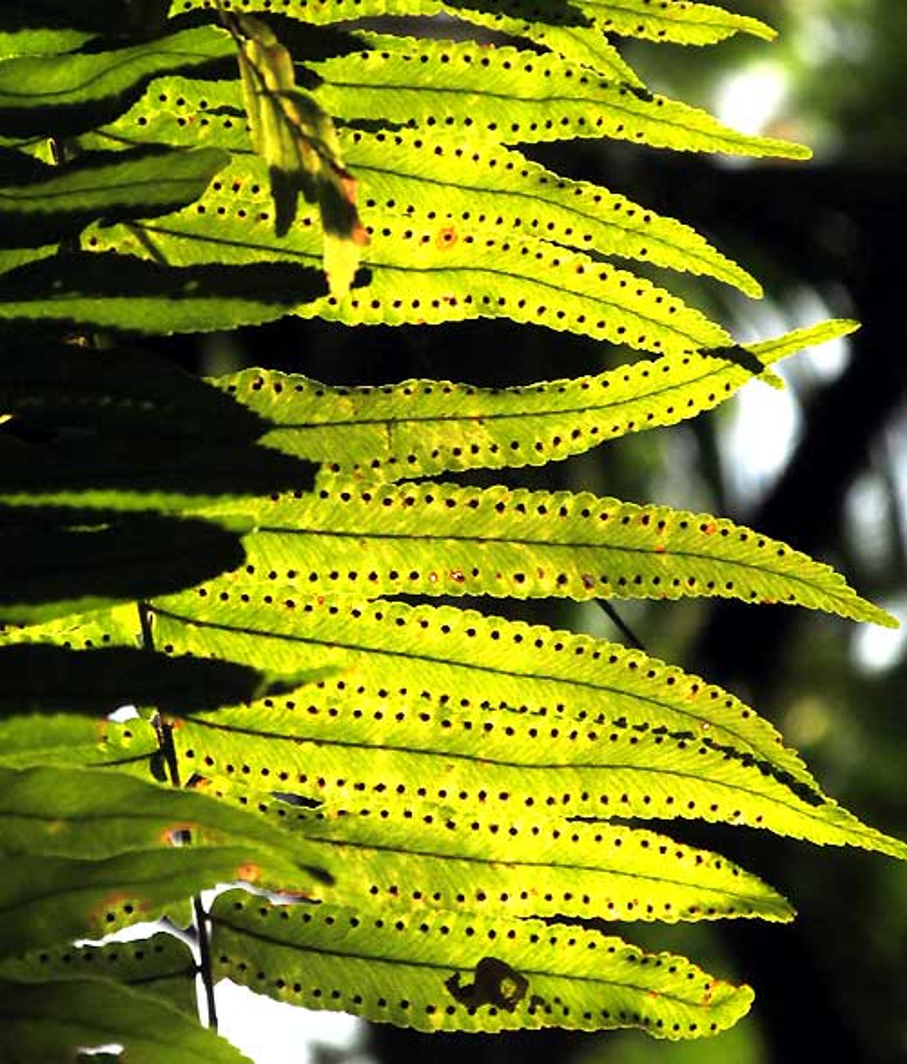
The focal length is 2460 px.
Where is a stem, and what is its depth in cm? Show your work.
Position in the image: (185, 838)
Opposite edges: (142, 602), (214, 1030)
Size in the image = √((214 − 142)² + (1030 − 602)²) = 434 px
Physical size ≈ 6.3 cm
Distance = focal length × physical size ÷ size in the image = 2460 × 6.3 ÷ 434 = 35.7 cm
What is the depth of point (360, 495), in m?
0.36
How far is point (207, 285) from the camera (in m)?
0.34
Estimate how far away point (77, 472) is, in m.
0.32
